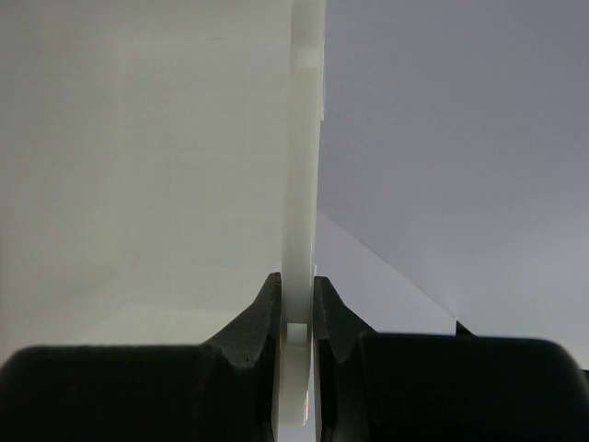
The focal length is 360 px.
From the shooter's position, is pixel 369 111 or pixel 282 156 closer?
pixel 282 156

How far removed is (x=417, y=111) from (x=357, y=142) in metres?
0.082

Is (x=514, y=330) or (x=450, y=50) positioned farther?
(x=514, y=330)

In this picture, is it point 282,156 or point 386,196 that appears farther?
point 386,196

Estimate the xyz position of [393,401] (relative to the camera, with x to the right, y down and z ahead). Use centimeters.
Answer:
(0.8, 1.6, 3.3)

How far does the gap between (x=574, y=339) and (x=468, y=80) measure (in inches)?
14.06

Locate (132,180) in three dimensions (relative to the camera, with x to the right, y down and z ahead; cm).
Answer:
(-8.9, -2.4, 18.8)

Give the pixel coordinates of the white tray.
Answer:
[301,183]

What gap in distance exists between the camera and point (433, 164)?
0.457 metres

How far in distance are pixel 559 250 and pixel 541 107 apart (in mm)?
175

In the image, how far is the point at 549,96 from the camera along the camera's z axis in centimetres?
41.2

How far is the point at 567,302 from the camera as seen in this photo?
456 millimetres

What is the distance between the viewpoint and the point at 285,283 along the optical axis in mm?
121

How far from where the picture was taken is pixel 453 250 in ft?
1.552

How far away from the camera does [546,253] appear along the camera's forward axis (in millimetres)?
449

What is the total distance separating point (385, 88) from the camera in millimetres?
453

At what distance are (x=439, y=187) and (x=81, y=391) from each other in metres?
0.475

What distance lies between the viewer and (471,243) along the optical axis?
46.6 centimetres
